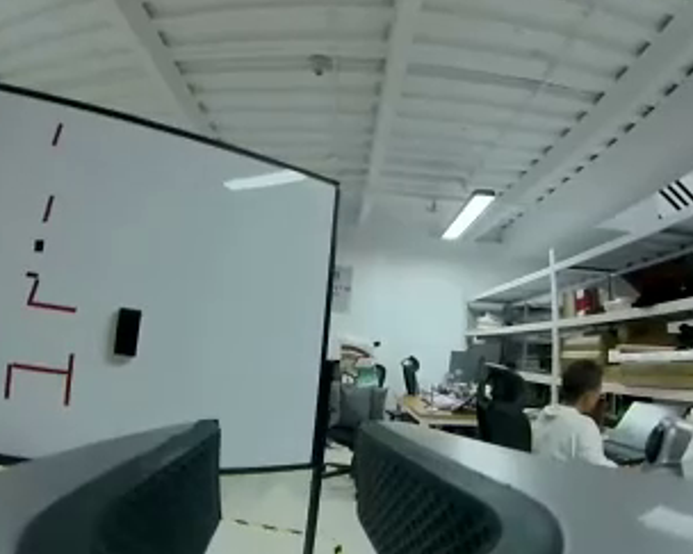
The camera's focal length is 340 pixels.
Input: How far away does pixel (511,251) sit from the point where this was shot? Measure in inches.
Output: Roughly 184.8 in.
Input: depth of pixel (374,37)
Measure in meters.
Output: Roughly 1.841 m.
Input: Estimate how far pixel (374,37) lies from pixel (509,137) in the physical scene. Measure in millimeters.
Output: Roughly 1598 mm.
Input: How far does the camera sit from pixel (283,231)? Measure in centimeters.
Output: Roughly 99.6 cm.
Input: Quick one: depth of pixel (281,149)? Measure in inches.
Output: Roughly 124.7 in.
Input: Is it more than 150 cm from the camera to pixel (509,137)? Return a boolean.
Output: True
